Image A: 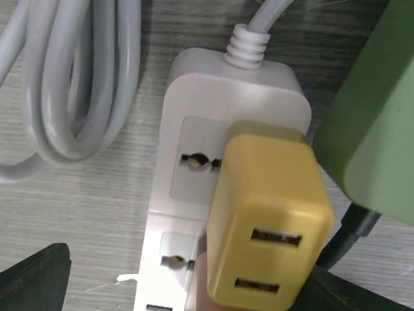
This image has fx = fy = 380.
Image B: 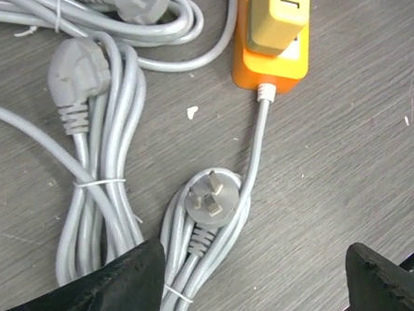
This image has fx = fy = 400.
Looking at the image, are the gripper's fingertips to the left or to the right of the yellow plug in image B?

left

